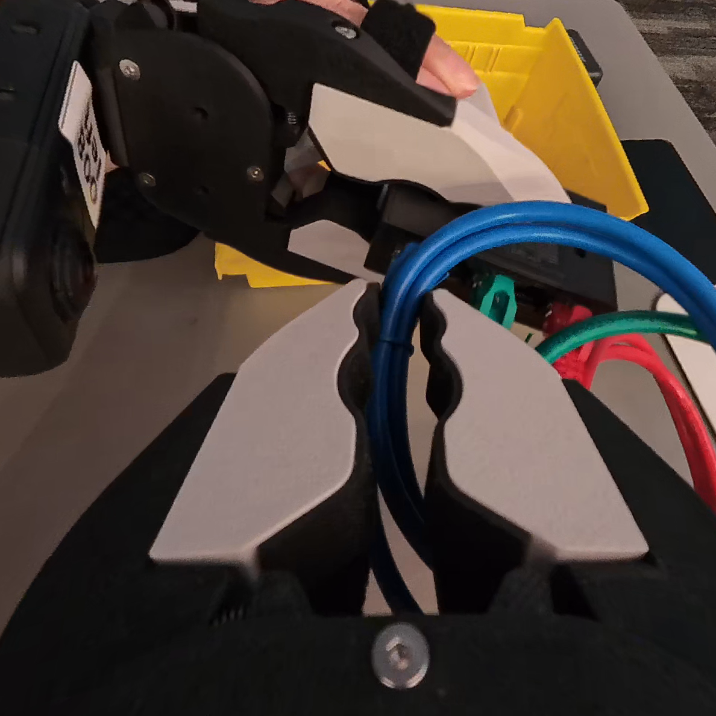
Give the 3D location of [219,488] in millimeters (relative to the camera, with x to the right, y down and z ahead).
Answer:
(-20, 19, 77)

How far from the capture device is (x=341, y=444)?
0.269ft

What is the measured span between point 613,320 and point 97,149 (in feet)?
0.532

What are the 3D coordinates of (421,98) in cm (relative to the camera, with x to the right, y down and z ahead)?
(1.8, -7.2, 12.8)

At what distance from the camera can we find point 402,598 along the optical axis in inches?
4.98

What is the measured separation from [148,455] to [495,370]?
0.205 ft

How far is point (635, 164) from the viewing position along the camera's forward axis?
48.0 cm

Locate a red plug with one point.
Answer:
(561, 318)

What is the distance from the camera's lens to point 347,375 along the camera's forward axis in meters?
0.098

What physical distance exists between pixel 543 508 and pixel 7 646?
67 mm

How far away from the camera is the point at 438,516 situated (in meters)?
0.078

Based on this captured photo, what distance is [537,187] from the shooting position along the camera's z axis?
5.74 inches

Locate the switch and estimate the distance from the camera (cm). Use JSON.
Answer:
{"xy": [536, 257], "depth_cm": 15.0}

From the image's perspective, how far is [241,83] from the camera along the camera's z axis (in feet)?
0.437

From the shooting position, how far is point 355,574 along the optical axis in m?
0.280

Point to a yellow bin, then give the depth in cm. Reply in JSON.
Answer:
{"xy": [548, 90], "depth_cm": 40.0}

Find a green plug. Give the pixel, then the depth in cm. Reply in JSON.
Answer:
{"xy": [495, 295], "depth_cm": 15.2}

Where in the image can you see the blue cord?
(612,234)
